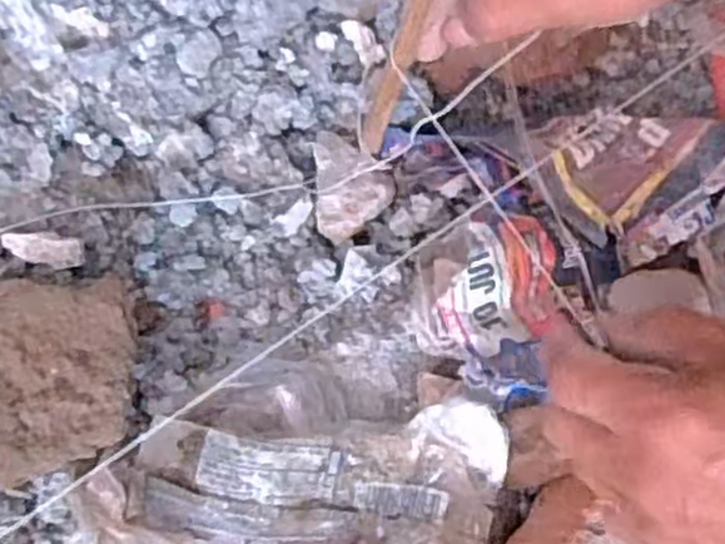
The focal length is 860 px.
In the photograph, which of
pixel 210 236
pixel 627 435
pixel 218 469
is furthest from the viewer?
pixel 210 236

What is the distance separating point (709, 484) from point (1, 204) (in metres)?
0.314

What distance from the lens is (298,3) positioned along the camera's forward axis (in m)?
0.438

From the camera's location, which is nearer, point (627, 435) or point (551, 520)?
point (627, 435)

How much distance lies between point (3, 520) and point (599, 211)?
287 mm

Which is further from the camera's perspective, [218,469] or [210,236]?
[210,236]

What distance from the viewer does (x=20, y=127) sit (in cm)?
39.5

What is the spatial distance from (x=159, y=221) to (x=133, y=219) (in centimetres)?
1.2

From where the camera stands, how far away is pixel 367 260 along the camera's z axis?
0.404 metres

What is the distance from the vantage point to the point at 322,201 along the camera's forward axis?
1.382 feet

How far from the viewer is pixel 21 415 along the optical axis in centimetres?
33.0

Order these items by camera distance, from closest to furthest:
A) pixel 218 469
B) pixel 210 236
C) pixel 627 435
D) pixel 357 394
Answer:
pixel 627 435
pixel 218 469
pixel 357 394
pixel 210 236

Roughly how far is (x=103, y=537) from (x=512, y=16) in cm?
25.2

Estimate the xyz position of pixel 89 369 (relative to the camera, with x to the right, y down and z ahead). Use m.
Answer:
(-0.106, 0.038, 0.333)

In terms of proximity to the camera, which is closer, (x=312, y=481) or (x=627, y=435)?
(x=627, y=435)

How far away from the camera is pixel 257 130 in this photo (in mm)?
432

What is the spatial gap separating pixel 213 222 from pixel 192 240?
0.045 feet

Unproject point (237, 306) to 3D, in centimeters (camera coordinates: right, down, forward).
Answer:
(-5.8, 1.6, 39.5)

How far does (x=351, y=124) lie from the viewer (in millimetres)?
455

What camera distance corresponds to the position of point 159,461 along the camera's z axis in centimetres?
34.0

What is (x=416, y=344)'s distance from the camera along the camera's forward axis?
382mm

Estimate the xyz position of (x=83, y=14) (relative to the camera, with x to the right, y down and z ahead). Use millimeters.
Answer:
(-132, -122, 406)

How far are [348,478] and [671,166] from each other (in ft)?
0.653
